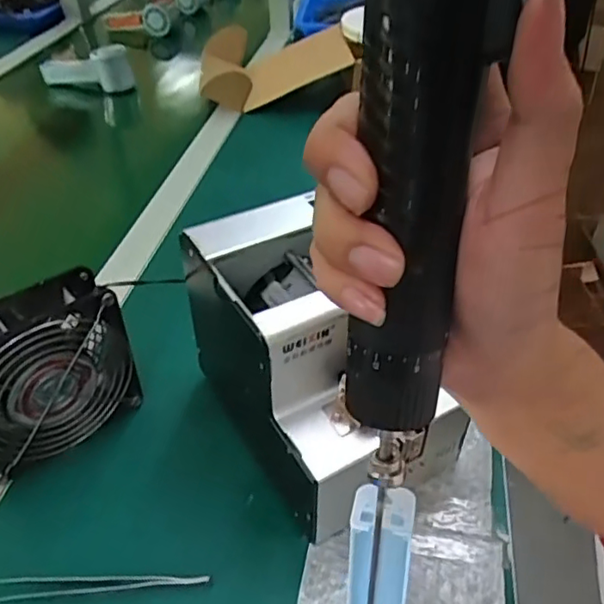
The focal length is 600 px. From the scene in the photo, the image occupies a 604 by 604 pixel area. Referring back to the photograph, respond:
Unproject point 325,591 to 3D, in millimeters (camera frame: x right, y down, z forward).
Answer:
(15, 175, 358)

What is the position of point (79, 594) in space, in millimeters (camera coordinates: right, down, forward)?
(-134, 176, 365)

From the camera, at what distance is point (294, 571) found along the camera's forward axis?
1.216 feet

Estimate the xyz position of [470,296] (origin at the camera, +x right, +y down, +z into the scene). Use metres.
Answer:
(0.053, -0.002, 0.186)

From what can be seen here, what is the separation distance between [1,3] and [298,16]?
2.019ft

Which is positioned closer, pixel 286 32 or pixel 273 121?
pixel 273 121

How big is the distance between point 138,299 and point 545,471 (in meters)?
0.312

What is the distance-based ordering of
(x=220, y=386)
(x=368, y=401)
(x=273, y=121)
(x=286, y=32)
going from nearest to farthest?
(x=368, y=401) < (x=220, y=386) < (x=273, y=121) < (x=286, y=32)

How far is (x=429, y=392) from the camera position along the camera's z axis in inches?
7.67

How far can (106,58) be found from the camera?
3.183ft

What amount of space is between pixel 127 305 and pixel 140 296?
12mm

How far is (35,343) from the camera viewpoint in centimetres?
39.1

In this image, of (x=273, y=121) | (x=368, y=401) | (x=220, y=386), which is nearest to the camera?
(x=368, y=401)

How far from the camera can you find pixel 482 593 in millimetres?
361

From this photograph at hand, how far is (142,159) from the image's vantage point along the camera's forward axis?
5.108 ft

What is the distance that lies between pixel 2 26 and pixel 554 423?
132.4 centimetres

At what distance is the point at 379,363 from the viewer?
0.192 meters

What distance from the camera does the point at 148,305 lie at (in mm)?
461

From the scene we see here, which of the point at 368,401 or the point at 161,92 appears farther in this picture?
the point at 161,92

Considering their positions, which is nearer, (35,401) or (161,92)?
(35,401)

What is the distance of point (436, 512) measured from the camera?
1.316 feet

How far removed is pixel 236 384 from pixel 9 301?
166 millimetres

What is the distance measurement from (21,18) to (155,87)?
30.1cm
